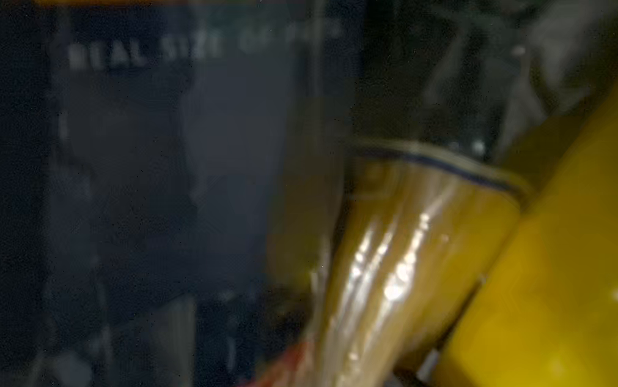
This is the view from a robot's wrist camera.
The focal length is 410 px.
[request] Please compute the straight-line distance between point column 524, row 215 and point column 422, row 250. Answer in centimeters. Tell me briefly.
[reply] approx 1.5 cm
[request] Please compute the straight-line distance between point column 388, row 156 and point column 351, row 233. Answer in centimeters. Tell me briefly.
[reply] approx 1.6 cm
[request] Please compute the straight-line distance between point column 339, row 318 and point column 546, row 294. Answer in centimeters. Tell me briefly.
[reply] approx 3.4 cm
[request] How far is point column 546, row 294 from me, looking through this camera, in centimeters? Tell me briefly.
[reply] Roughly 7.6 cm.
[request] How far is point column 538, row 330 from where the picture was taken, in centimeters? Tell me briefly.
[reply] Depth: 7.8 cm.
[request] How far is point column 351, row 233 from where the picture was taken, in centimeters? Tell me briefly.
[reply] Depth: 8.3 cm.
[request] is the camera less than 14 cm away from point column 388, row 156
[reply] yes
